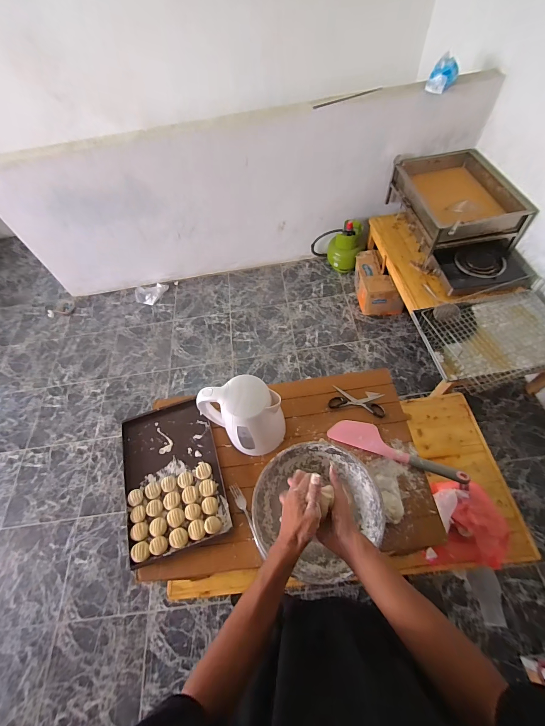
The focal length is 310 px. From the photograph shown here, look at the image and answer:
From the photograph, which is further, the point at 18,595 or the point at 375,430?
the point at 18,595

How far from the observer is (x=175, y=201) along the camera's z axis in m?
1.808

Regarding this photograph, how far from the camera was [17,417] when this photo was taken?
1.755 meters

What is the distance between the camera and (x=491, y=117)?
161.3 centimetres

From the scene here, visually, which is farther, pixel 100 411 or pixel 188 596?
pixel 100 411

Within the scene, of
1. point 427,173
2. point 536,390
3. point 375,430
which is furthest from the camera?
point 427,173

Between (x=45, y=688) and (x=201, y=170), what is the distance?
95.31 inches

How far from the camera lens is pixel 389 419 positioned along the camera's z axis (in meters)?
0.805

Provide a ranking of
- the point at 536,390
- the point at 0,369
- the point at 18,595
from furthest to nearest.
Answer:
the point at 0,369 → the point at 536,390 → the point at 18,595

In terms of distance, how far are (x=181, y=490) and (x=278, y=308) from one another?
1.490 meters

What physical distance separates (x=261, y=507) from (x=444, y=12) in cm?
271.9

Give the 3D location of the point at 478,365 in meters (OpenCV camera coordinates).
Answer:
(0.909, 0.010, 1.346)

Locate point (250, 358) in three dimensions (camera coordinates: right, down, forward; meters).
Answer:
(-0.136, -0.029, 1.876)

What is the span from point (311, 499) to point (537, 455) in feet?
4.771

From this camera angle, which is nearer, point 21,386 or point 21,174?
point 21,174

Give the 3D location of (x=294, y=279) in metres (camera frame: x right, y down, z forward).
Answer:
(0.159, -0.596, 2.190)

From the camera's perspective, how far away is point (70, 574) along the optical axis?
134.4 cm

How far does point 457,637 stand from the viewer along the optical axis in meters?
0.392

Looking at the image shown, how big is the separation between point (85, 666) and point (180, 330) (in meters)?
1.637

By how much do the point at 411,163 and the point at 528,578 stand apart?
2052 millimetres

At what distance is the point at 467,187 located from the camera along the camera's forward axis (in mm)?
1612

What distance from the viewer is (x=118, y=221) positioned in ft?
6.133

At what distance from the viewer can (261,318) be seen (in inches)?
79.32
